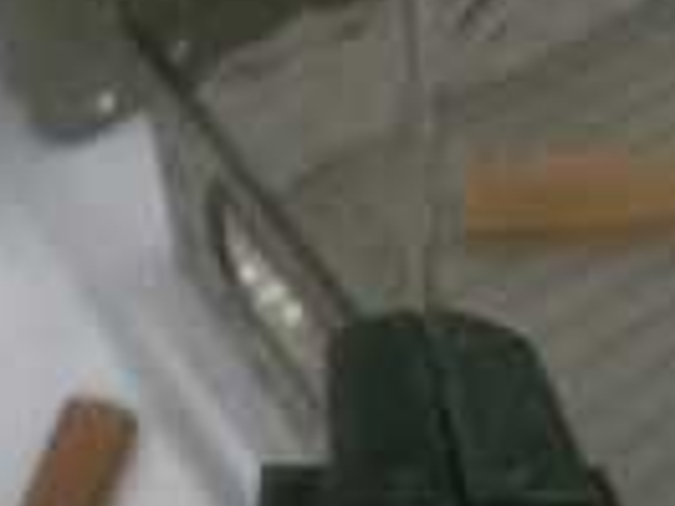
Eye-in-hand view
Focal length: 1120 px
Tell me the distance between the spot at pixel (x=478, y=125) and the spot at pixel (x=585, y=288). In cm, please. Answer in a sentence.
The Euclidean distance from the spot at pixel (x=478, y=125) to the spot at pixel (x=585, y=288) measures 5.4 centimetres.
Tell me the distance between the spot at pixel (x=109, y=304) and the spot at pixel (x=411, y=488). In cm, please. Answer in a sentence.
The Euclidean distance from the spot at pixel (x=109, y=304) to the spot at pixel (x=411, y=488) measures 18.9 centimetres.
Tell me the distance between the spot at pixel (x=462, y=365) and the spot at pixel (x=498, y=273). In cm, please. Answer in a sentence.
The Euclidean distance from the spot at pixel (x=462, y=365) to the spot at pixel (x=498, y=273) measures 16.7 centimetres.
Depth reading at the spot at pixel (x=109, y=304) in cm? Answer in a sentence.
The distance between the lens and the spot at pixel (x=109, y=304) is 25.8 centimetres.
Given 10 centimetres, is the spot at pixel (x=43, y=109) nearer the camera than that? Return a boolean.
false
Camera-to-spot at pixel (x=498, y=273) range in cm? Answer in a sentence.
The spot at pixel (x=498, y=273) sits 26.2 centimetres from the camera.
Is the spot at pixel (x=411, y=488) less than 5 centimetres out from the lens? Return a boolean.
false
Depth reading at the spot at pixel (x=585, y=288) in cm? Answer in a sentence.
The depth of the spot at pixel (x=585, y=288) is 26.0 centimetres.
